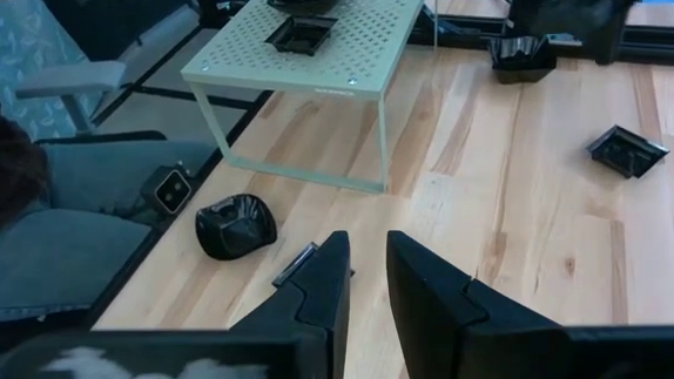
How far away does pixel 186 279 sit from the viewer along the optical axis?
0.426 meters

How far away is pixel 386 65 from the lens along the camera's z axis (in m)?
0.371

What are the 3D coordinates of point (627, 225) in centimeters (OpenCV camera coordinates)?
(30.1, 3.8, 38.9)

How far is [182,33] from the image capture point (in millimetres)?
2842

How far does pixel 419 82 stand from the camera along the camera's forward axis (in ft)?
1.947

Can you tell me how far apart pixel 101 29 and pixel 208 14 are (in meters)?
2.242

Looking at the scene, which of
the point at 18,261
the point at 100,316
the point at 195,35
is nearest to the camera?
the point at 100,316

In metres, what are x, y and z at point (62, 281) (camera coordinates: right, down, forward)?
(-0.318, 0.106, 0.441)

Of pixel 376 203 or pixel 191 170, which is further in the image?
pixel 191 170

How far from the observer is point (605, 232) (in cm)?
38.8

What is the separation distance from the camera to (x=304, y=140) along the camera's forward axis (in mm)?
545

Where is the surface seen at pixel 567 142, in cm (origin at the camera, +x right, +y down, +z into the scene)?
(28.9, -5.9, 47.2)

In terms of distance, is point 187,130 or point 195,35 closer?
point 187,130

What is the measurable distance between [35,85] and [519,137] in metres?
1.048

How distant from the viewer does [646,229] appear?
38.3 centimetres

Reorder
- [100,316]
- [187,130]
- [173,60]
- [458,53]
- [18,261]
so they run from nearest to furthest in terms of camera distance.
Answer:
[100,316], [18,261], [458,53], [187,130], [173,60]

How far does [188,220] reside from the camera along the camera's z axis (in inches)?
18.98

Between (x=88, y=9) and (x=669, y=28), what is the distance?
2897 millimetres

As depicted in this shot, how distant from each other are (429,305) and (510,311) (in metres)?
0.015

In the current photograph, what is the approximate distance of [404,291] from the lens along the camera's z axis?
0.089 m

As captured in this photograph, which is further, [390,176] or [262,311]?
[390,176]

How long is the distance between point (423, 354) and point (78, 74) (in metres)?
1.068

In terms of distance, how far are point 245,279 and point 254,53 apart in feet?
0.821
